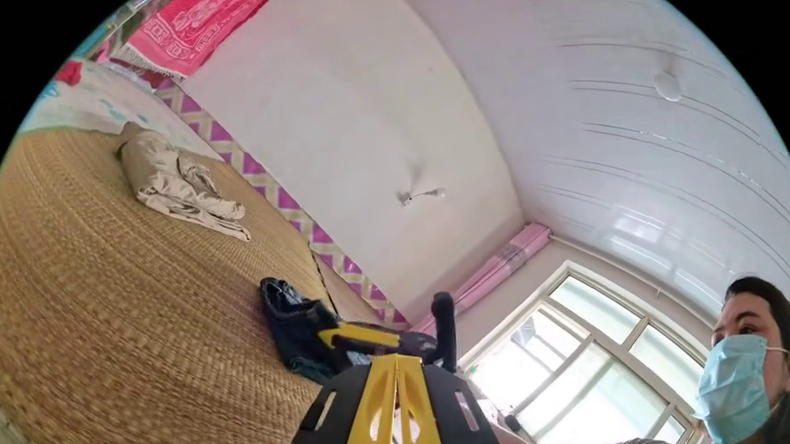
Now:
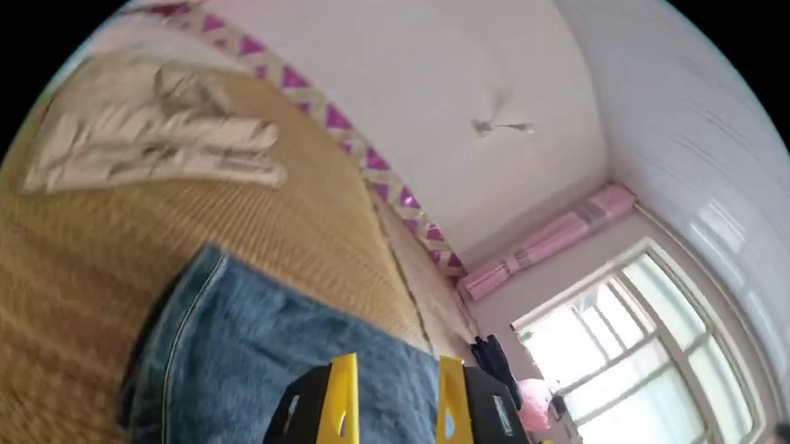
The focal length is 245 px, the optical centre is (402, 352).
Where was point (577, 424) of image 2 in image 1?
[535, 438]
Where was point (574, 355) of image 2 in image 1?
[520, 377]
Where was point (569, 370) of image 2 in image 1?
[518, 393]
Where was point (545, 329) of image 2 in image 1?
[488, 361]
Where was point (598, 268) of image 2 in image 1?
[527, 299]
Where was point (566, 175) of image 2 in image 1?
[485, 225]
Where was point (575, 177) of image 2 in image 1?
[493, 225]
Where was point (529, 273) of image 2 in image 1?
[465, 316]
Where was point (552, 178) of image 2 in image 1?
[473, 230]
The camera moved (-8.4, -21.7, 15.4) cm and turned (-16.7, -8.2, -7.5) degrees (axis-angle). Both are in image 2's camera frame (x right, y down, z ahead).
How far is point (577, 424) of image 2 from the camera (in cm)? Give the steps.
Match in image 1: (535, 438)
Lens distortion: too large to triangulate
Depth by eye: about 156.5 cm
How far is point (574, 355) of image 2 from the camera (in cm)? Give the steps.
Match in image 1: (520, 377)
Lens distortion: too large to triangulate
Depth by eye: about 179.5 cm
